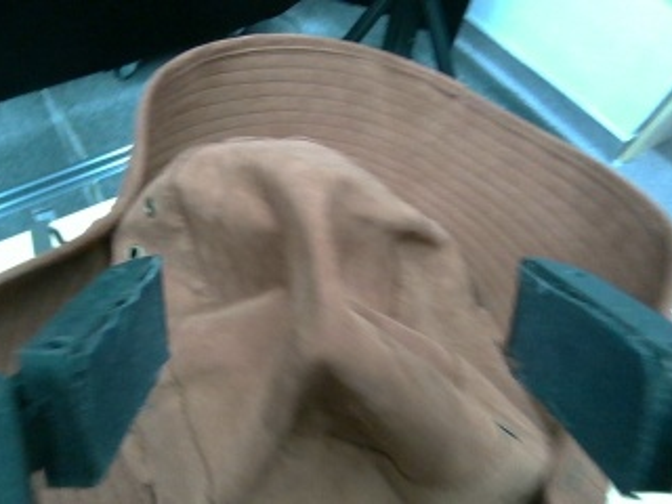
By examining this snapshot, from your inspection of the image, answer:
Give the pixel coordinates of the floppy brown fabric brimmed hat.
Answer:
(326,305)

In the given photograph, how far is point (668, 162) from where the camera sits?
5.120 feet

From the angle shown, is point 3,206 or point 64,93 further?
point 64,93

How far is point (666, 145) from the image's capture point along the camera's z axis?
1.60 m

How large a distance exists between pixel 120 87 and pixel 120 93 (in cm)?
3.0

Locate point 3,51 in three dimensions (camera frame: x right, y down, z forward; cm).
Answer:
(-80.3, -48.5, 102.9)

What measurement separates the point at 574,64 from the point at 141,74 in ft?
4.49

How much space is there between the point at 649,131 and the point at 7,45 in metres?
1.74

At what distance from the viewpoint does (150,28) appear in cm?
121.0

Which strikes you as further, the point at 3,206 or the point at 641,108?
the point at 641,108

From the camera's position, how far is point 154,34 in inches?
48.60

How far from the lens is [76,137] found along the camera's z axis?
1.28m

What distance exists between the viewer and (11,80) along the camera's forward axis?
3.622 feet

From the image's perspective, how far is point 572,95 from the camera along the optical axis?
1521mm

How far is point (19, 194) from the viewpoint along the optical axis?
115.5 cm

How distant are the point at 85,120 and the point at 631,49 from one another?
156.0 centimetres

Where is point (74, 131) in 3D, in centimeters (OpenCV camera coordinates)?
(-77.6, -35.9, 128.8)
